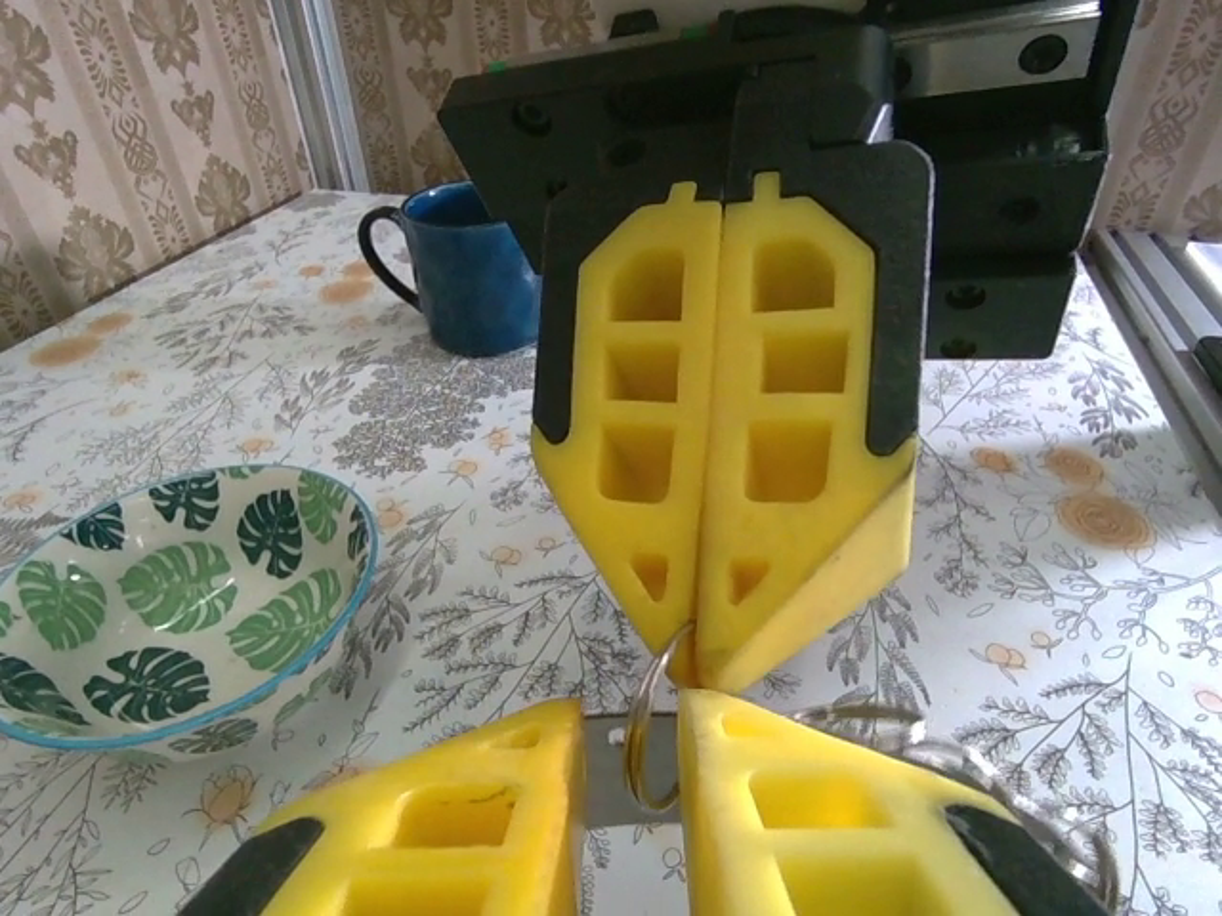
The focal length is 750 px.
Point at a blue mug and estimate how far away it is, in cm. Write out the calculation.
Position in the image: (478, 285)
Edges: (402, 205), (526, 344)
Apparent span = √((526 − 402)² + (344 − 205)²) = 186 px
Actual span ≈ 11.0 cm
Distance from the camera = focal length × actual span ÷ apparent span = 750 × 11.0 ÷ 186 = 44.4 cm
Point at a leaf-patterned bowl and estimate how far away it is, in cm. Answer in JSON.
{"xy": [172, 624], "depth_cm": 27.9}
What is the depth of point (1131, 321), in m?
0.50
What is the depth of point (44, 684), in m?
0.23
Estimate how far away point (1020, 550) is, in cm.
32.3
